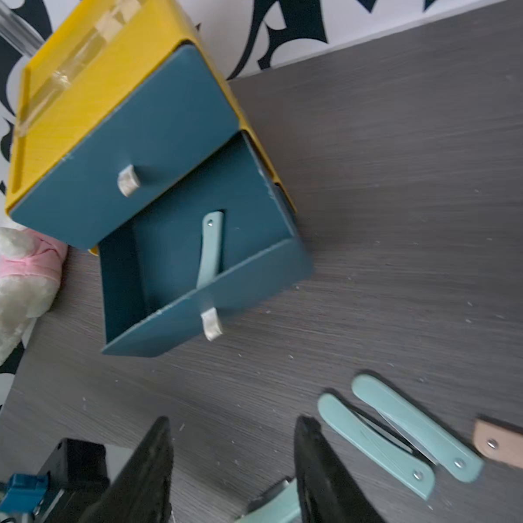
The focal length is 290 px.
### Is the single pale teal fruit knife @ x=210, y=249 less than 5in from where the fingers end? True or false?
false

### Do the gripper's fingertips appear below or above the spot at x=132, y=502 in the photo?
above

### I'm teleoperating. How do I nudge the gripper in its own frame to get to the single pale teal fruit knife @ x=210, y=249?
1.3in to the left / 1.1in down / 7.9in forward

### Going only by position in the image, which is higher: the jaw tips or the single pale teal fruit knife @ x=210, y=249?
the single pale teal fruit knife @ x=210, y=249

